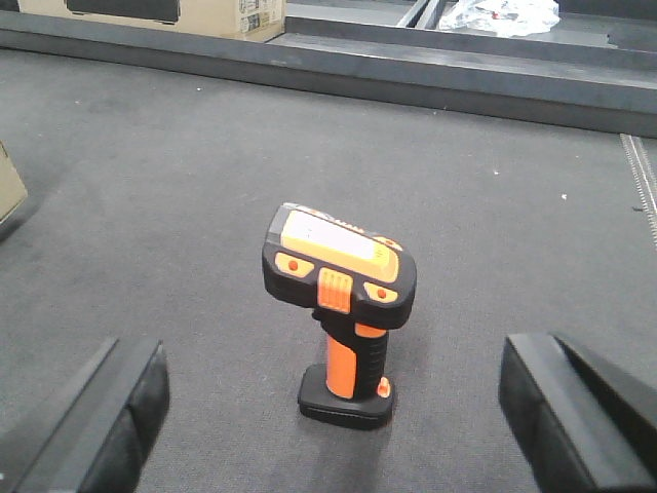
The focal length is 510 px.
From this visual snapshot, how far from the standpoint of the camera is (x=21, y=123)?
32.57 inches

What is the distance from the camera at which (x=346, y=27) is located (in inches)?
43.75

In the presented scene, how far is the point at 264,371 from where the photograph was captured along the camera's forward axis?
0.460m

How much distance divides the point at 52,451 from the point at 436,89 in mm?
865

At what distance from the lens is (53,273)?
1.826ft

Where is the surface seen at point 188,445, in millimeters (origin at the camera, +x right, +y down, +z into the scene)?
(-112, 168, 405)

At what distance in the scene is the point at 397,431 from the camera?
41.6cm

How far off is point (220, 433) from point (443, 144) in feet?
1.795

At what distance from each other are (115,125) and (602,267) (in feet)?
2.381

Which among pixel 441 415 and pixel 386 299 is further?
pixel 441 415

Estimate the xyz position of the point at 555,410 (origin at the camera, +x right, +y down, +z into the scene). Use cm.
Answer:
(3.8, 3.0, 8.8)

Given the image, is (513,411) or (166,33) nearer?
(513,411)

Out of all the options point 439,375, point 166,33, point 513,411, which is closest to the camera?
point 513,411

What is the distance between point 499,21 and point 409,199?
974 mm

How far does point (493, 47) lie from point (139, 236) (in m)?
0.811

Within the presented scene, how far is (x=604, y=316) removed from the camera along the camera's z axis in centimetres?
52.0

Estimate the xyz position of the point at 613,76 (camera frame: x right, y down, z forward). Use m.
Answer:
(0.539, -0.297, 0.989)

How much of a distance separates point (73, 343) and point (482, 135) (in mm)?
640

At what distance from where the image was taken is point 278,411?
0.429 metres

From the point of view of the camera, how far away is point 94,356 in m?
0.098

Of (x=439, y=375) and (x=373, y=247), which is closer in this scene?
(x=373, y=247)

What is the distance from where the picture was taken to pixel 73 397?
8.8 centimetres

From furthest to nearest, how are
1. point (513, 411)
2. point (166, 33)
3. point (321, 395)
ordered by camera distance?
point (166, 33)
point (321, 395)
point (513, 411)
